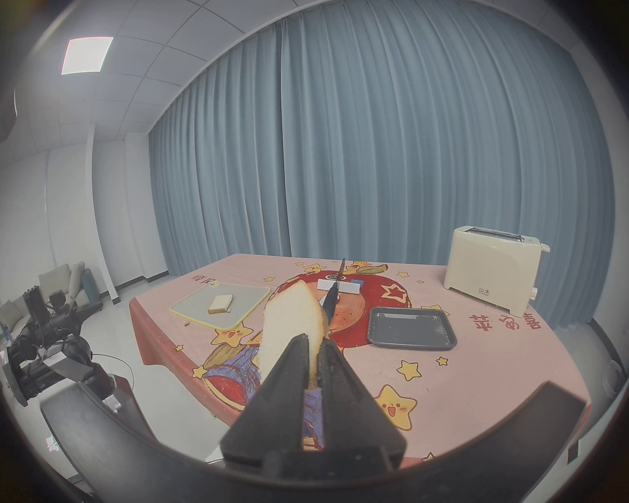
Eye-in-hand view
The surface at (238,167) sits deeper in the scene than the surface at (228,345), by 1.081 meters.
The actual distance between the surface at (168,169) and the surface at (344,118) is close to 2.580 meters.
From where the picture was taken, the surface at (243,116) is about 1.200 meters away.
Comparing the surface at (247,251) with the surface at (168,169), the nearer to the camera is the surface at (247,251).
The surface at (344,118) sits 0.923 meters from the camera.
The distance from the camera to the surface at (301,127) is 1.057 meters.
distance from the surface at (247,251) to the surface at (243,116) is roughly 1.279 meters
